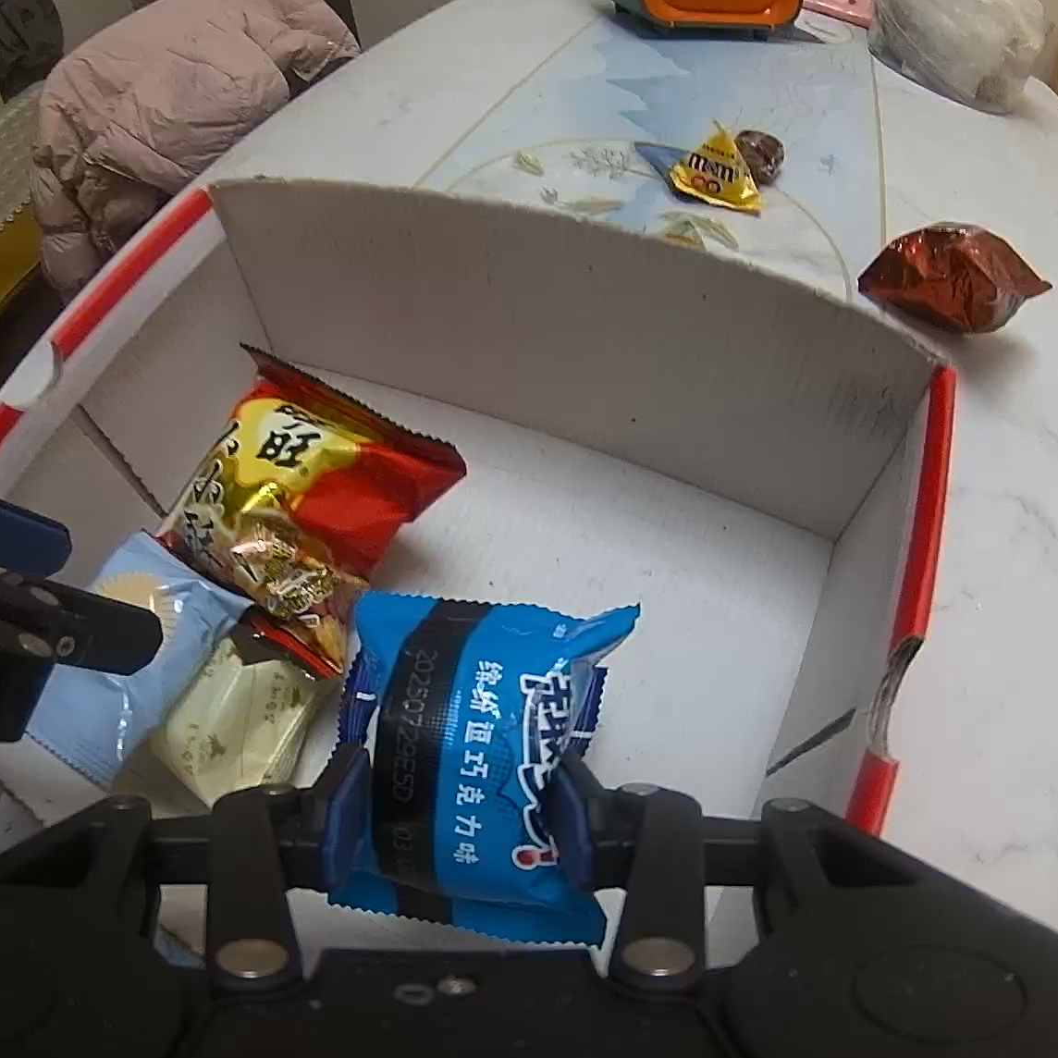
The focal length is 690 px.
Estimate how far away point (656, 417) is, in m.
0.244
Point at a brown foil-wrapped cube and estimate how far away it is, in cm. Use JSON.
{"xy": [953, 276], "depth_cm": 25.1}
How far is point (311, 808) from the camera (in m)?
0.101
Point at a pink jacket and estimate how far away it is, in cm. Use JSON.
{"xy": [166, 88], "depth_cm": 73.6}
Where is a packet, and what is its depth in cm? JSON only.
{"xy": [474, 697], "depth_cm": 12.8}
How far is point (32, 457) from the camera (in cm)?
20.7
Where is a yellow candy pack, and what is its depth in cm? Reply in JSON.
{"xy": [716, 176], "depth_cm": 33.6}
